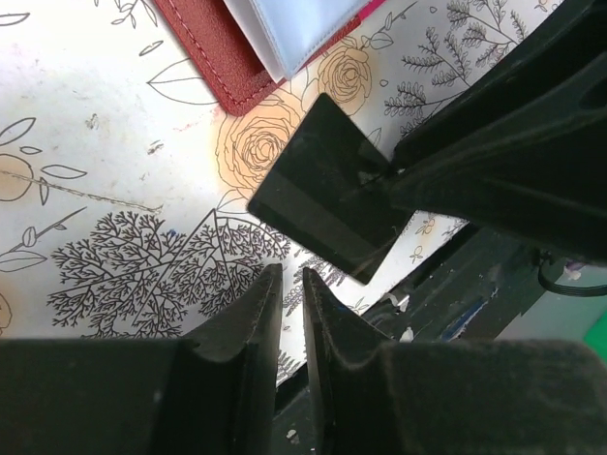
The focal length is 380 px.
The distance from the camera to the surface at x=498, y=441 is 0.029 m.
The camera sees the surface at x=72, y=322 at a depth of 0.120 m.
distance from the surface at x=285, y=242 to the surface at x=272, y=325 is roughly 0.054 m
